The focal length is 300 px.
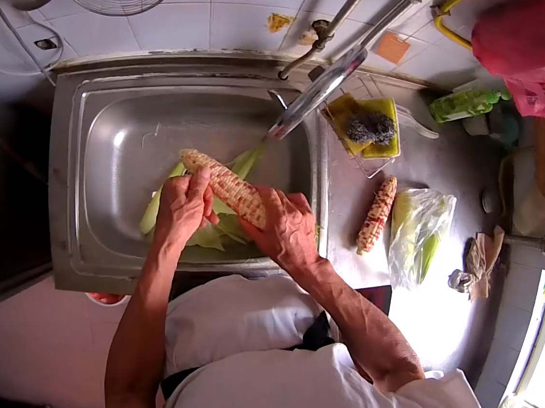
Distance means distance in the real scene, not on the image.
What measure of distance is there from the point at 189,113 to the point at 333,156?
0.393 meters

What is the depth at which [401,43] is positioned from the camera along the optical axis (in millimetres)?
482

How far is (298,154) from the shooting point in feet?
2.578

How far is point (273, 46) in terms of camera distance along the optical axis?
57.7 cm

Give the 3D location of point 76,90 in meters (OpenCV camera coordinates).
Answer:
(-0.453, -0.275, 0.549)

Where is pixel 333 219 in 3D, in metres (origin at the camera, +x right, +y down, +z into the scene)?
(0.144, 0.036, 0.686)

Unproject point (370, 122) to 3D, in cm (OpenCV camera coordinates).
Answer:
(17.7, -14.3, 49.6)

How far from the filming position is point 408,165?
0.738 metres

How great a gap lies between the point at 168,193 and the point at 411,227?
555mm

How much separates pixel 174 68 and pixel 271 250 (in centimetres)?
45.9

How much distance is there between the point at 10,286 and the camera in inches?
22.65

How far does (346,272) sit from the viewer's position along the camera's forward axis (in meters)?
0.706

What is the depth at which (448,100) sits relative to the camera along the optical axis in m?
0.675

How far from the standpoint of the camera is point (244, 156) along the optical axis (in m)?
0.767

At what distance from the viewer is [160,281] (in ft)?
1.207

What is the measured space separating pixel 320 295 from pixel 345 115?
321mm

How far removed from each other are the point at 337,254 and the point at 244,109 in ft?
1.453

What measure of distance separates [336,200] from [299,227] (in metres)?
0.271
